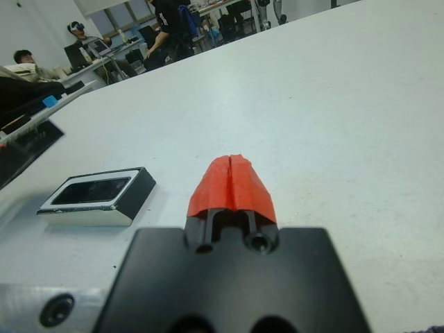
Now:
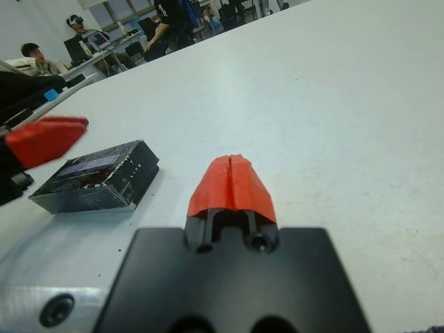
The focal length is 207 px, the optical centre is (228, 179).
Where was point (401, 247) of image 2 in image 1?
[385, 271]
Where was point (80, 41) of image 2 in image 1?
[80, 48]
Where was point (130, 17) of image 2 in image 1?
[130, 25]
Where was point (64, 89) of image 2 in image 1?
[63, 95]
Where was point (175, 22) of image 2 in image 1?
[175, 31]
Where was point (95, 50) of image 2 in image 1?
[95, 57]
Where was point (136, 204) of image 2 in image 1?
[132, 219]
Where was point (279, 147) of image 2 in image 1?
[273, 165]
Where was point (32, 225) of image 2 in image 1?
[28, 236]
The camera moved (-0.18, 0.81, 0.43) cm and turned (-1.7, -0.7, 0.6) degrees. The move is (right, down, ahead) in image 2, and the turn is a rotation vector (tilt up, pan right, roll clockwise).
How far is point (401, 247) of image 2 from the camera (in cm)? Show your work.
Match in image 1: (385, 271)
Lens distortion: small
Corrected for the turn = (385, 271) rotated by (1.7, 0.7, -0.6) degrees = (388, 263)
Shift in y = 263 − 247 = 16 px
Pixels from centre = 263 − 179 = 84 px
Depth = (focal length × move down − pixels from centre × move ahead) ÷ shift = (207 × 0.81 − 84 × 0.43) ÷ 16 = (167.67 − 36.12) ÷ 16 = 131.55 ÷ 16 = 8.2 cm
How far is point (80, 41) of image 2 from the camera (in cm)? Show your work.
Match in image 1: (80, 48)
Lens distortion: small
Corrected for the turn = (80, 48) rotated by (1.7, 0.7, -0.6) degrees = (80, 42)
Shift in y = 42 − 41 = 1 px, too small to triangulate
Depth by eye ≈ 215.8 cm
